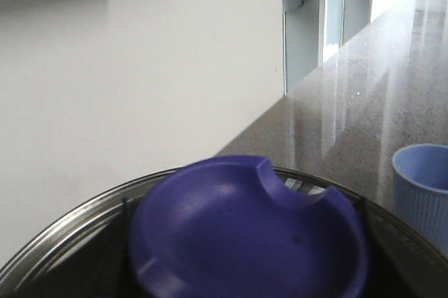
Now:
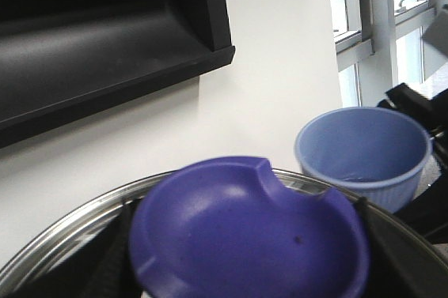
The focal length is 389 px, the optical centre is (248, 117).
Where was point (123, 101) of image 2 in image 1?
out of view
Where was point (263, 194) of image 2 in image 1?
moved
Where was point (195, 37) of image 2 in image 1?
out of view
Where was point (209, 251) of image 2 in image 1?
moved
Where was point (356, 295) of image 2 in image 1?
on the gripper
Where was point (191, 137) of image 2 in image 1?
[97, 53]
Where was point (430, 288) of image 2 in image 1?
on the gripper
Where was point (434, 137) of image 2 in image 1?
out of view
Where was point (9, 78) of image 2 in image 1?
out of view
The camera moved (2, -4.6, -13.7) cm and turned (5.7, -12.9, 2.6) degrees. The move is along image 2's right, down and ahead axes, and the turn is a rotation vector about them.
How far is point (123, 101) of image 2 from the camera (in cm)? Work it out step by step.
Match in image 1: out of view, so can't triangulate
Depth ≈ 39.6 cm
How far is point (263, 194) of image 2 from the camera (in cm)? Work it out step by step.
Match in image 1: it moved, so can't triangulate
Depth ≈ 10.4 cm
